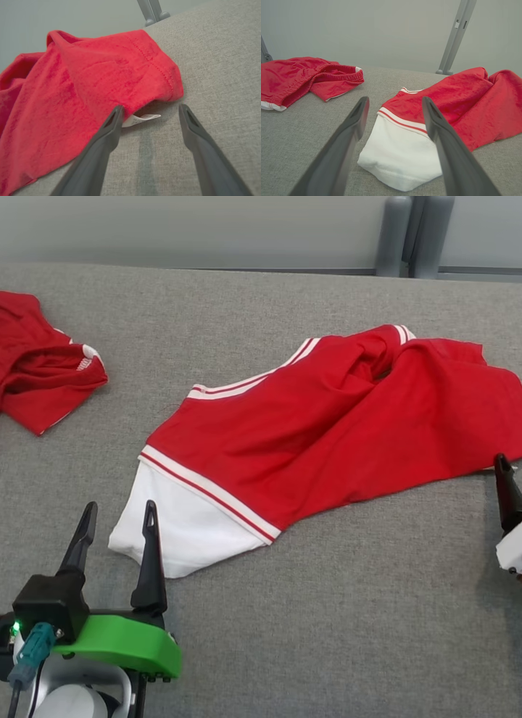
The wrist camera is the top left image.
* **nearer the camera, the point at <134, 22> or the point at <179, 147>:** point at <179, 147>
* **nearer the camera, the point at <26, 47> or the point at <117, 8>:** point at <117, 8>
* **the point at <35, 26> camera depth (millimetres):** 546
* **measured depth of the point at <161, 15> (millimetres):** 508
